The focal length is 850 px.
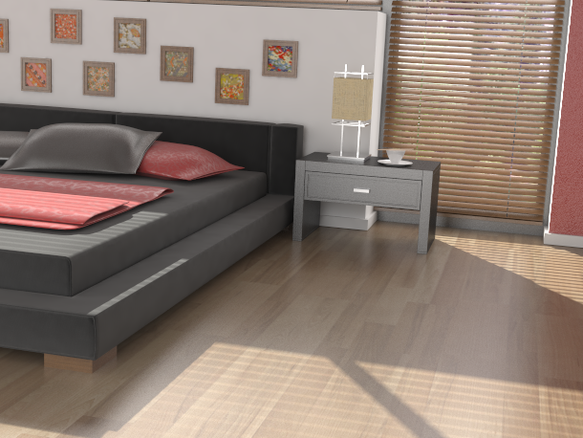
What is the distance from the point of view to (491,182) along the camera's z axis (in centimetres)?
481

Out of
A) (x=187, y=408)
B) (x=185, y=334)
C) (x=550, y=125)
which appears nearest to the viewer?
(x=187, y=408)

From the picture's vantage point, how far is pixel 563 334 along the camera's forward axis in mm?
3092

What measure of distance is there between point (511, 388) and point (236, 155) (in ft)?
8.15

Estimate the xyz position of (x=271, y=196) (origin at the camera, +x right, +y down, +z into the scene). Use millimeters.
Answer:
(-105, -122, 4599)

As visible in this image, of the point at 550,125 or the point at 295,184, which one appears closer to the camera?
the point at 295,184

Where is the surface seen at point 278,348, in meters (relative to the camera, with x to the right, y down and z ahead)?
(-0.04, 0.43, 2.83)

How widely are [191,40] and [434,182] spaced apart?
5.35 ft

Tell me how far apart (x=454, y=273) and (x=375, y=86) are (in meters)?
1.27

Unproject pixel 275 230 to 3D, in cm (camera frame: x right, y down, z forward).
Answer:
(-8, 6, 428)

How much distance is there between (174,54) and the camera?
16.0 ft

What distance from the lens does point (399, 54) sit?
4.80 meters

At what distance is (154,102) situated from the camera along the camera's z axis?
4.96 metres

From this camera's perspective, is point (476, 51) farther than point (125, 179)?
Yes

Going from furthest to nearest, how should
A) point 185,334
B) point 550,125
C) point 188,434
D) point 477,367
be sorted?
point 550,125 → point 185,334 → point 477,367 → point 188,434

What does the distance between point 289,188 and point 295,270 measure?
90 cm

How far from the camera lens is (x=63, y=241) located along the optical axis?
2.86m

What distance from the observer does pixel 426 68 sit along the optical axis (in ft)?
15.7

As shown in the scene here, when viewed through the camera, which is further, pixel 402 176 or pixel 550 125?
pixel 550 125

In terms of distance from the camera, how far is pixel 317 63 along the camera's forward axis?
4.66m

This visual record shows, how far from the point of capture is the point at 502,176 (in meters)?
4.79

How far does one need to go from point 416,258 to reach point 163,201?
1.28 metres

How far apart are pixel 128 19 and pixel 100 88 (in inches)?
17.4
